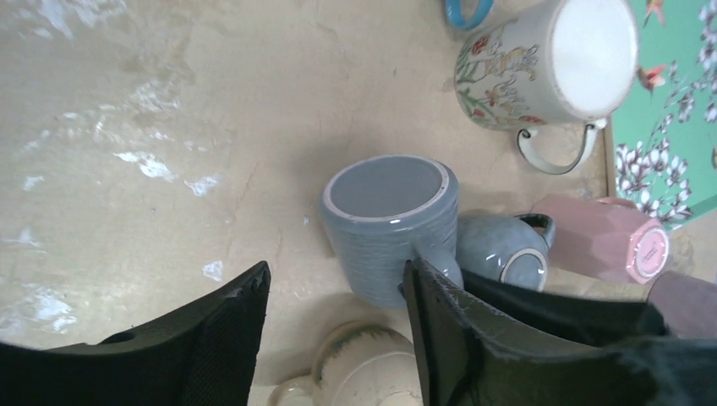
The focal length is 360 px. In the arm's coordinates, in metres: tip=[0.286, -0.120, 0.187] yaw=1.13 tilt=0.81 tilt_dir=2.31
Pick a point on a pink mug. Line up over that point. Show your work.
Pink mug: at (610, 245)
Where the gripper would land: (277, 218)
Error right in the picture ≈ 0.287 m
Error up in the picture ≈ -0.027 m
Picture right, in the arm's axes = (cos(yaw), sin(yaw)) = (cos(1.13), sin(1.13)) = (0.427, 0.904)
Picture up, in the arm's axes = (-sin(yaw), cos(yaw)) = (-0.904, 0.427)
Move = error right × picture right + error up × picture up = 0.287 × (0.427, 0.904) + (-0.027) × (-0.904, 0.427) = (0.147, 0.248) m
New position = tip + move = (0.286, -0.120) + (0.147, 0.248) = (0.433, 0.128) m
Length of the move = √(0.147² + 0.248²) = 0.288 m
Lined up before the move (within 0.02 m)? 0.288 ≥ 0.02, so no
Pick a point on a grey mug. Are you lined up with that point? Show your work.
Grey mug: at (389, 198)
Where the gripper would land: (277, 218)
Error right in the picture ≈ 0.060 m
Error up in the picture ≈ 0.022 m
Picture right, in the arm's axes = (cos(yaw), sin(yaw)) = (cos(1.13), sin(1.13)) = (0.427, 0.904)
Picture up, in the arm's axes = (-sin(yaw), cos(yaw)) = (-0.904, 0.427)
Move = error right × picture right + error up × picture up = 0.060 × (0.427, 0.904) + 0.022 × (-0.904, 0.427) = (0.006, 0.064) m
New position = tip + move = (0.286, -0.120) + (0.006, 0.064) = (0.292, -0.056) m
Length of the move = √(0.006² + 0.064²) = 0.064 m
Lined up (within 0.02 m)? 0.064 ≥ 0.02, so no
